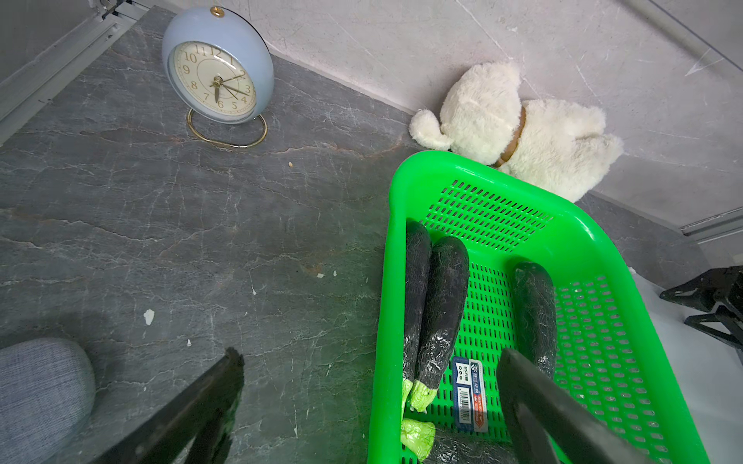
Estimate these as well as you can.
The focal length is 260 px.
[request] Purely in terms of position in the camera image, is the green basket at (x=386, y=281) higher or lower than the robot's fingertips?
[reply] higher
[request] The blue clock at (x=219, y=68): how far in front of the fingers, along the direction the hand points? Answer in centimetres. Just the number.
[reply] 19.5
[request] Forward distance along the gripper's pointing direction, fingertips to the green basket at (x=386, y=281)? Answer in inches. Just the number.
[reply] 2.8
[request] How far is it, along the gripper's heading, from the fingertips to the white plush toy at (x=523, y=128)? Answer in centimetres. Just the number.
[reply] 30.9
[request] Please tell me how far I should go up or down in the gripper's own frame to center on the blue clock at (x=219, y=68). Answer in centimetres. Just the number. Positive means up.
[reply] 9.7
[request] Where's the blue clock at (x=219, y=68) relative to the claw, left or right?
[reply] left
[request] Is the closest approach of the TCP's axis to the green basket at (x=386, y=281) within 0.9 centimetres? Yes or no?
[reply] no
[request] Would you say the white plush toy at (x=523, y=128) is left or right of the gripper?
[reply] right
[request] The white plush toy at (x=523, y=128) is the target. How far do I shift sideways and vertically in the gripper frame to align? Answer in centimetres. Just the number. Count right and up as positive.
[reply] [20.9, 3.4]
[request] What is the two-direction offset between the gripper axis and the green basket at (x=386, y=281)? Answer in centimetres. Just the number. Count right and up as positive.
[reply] [1.0, -2.1]
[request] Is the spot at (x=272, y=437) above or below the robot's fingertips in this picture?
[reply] below
